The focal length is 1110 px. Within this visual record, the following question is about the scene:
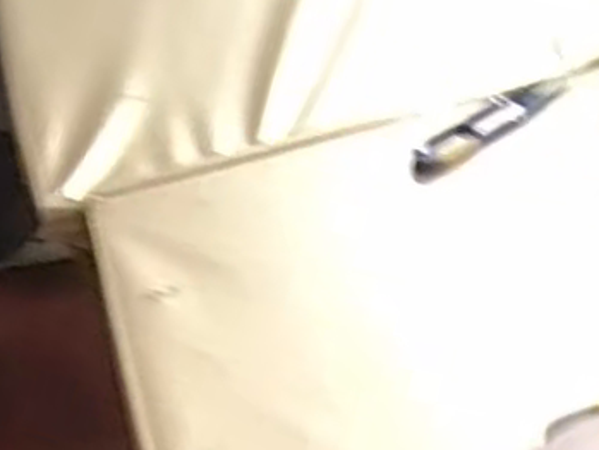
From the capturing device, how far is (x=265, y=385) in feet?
1.660

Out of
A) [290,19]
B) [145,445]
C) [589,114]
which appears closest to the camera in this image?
[145,445]

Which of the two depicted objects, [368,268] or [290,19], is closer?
[368,268]

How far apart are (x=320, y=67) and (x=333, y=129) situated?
0.145 feet

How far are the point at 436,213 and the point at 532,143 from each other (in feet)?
0.217

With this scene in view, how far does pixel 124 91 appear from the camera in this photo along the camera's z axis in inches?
24.18

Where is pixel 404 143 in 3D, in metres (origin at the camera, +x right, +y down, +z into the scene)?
(0.055, -0.043, 0.576)

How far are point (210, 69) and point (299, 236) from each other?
4.95 inches

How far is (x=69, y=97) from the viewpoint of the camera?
61.2 centimetres

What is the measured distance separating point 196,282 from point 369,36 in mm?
183

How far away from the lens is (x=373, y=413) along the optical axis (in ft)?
1.630

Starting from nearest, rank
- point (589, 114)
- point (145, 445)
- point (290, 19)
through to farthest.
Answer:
point (145, 445) < point (589, 114) < point (290, 19)

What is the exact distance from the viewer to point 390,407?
49.8 cm

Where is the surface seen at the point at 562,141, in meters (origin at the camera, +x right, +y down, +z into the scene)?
(0.137, -0.044, 0.569)

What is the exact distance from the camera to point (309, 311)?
1.727 feet

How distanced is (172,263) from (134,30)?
162mm

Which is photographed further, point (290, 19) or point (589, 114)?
point (290, 19)

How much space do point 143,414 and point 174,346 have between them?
0.115 feet

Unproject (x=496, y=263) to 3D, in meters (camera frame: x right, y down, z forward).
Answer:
(0.097, 0.019, 0.540)

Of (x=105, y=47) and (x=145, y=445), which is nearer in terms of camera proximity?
(x=145, y=445)

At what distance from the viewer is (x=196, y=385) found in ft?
1.674

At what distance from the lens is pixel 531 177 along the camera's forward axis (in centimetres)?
56.3

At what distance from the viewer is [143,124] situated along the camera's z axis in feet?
1.971
